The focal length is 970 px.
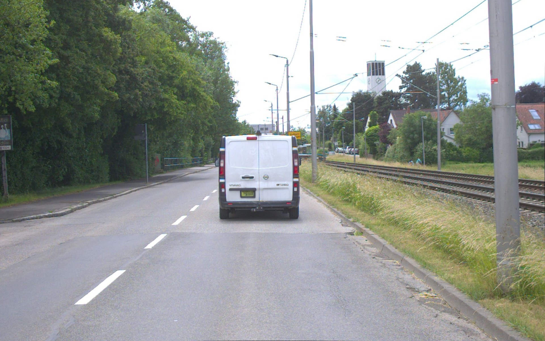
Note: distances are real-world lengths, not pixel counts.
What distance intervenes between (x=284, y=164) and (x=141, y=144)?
43.9 meters

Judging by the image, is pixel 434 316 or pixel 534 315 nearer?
pixel 534 315

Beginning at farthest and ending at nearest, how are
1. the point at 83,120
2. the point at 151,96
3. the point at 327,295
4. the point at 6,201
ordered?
the point at 151,96
the point at 83,120
the point at 6,201
the point at 327,295

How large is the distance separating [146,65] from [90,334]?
42424 mm

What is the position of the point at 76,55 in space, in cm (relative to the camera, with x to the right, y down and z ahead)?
(-713, -407, 3568)

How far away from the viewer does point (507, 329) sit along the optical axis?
8108 millimetres

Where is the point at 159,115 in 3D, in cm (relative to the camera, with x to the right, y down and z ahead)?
(-652, -301, 5701)

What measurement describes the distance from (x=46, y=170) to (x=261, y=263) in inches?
1202

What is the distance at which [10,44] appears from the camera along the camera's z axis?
2810 centimetres

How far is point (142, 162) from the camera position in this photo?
61689 millimetres

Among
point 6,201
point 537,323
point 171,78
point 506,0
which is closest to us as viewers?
point 537,323

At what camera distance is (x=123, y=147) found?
6134 cm

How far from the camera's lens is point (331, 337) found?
8226 mm

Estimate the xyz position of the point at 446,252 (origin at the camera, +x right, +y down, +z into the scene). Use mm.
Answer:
(2451, 1180, 13564)

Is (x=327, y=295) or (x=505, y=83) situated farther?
(x=327, y=295)

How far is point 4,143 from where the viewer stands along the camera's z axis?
1450 inches

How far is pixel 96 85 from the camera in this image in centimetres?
4080

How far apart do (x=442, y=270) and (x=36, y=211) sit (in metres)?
17.6

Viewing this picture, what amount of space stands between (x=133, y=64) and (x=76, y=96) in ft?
37.6

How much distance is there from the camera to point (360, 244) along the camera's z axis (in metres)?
16.5

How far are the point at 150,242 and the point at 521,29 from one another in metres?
9.67

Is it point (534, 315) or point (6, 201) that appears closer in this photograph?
point (534, 315)

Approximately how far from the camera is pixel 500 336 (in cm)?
811
